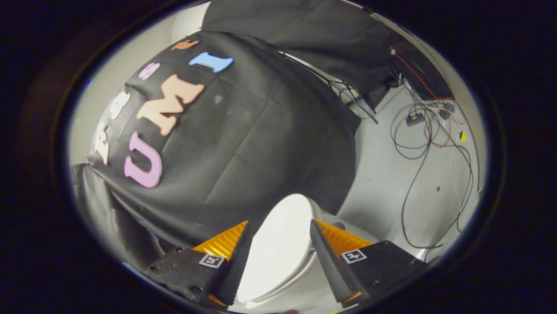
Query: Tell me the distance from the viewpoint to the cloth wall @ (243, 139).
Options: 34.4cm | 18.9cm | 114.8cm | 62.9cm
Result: 62.9cm
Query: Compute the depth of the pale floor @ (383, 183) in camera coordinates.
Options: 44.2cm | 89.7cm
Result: 44.2cm
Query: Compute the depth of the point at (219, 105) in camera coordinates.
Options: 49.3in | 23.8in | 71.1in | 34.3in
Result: 23.8in
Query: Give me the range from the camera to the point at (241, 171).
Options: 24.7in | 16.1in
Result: 24.7in
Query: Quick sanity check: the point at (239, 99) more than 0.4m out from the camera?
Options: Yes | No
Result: Yes
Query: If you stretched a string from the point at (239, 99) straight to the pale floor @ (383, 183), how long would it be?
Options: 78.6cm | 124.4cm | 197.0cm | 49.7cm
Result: 78.6cm
